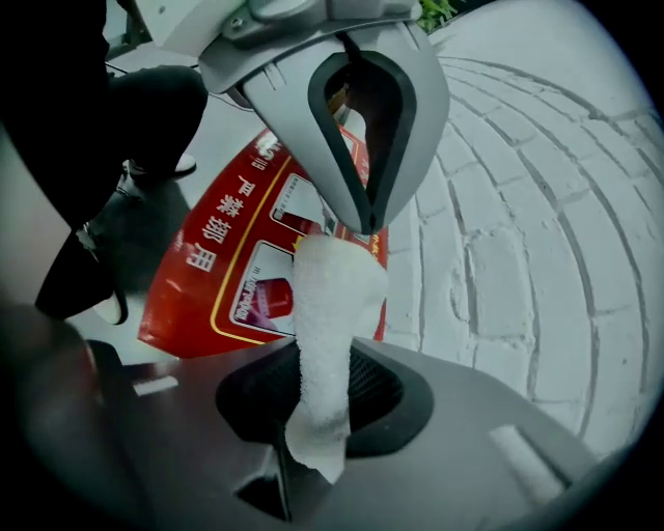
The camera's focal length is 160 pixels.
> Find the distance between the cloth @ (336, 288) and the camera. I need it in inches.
3.6 in.
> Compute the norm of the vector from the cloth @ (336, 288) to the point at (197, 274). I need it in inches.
3.5 in.
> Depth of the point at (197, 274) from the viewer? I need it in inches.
3.2 in.
